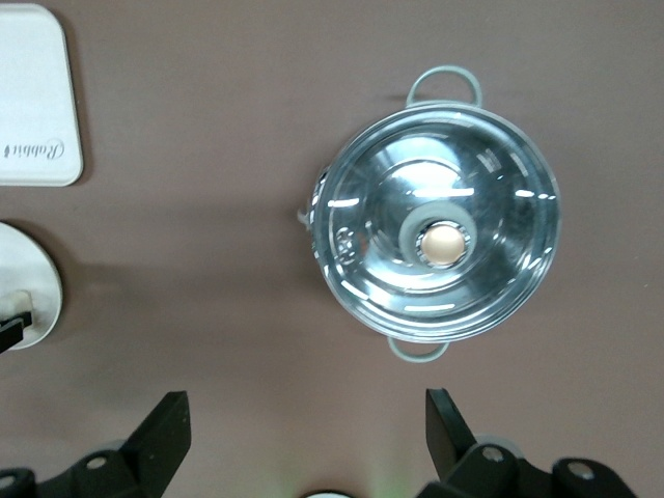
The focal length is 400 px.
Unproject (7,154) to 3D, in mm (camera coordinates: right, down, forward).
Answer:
(-448, -133, 546)

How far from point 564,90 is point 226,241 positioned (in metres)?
0.47

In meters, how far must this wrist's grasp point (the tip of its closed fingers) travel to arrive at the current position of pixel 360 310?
0.27

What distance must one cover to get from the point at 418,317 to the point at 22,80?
586mm

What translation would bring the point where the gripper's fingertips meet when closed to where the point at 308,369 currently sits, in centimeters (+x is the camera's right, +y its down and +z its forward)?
(-2.8, 11.8, 43.4)

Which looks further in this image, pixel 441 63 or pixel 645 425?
pixel 645 425

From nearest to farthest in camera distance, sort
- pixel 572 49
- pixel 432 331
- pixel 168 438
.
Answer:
1. pixel 168 438
2. pixel 432 331
3. pixel 572 49

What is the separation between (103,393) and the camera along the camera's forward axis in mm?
635

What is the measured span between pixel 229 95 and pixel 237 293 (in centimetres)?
26.6

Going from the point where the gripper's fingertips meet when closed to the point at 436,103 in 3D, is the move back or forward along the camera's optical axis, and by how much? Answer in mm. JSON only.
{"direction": "forward", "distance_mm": 214}

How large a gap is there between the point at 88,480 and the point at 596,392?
663 millimetres

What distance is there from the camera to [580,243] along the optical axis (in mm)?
522

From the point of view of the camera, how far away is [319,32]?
483mm

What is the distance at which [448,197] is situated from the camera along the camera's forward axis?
0.48m

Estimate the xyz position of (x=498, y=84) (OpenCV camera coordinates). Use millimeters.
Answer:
(198, -201, 483)

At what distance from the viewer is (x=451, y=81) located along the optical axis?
48.3 cm

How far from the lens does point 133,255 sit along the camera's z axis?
0.57m

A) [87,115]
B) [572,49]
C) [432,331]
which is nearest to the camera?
[432,331]

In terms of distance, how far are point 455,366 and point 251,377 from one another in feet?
1.00

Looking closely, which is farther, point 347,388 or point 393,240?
point 347,388

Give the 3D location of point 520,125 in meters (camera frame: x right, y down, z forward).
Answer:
(0.229, -0.155, 0.492)

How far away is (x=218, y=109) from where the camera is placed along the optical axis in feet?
1.69

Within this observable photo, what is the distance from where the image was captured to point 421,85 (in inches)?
19.18

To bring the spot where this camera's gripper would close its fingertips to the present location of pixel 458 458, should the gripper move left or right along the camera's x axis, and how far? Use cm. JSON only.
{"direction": "right", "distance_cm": 4.6}

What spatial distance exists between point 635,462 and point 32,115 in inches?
38.87

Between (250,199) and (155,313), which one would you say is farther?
(155,313)

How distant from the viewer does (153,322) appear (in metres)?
0.60
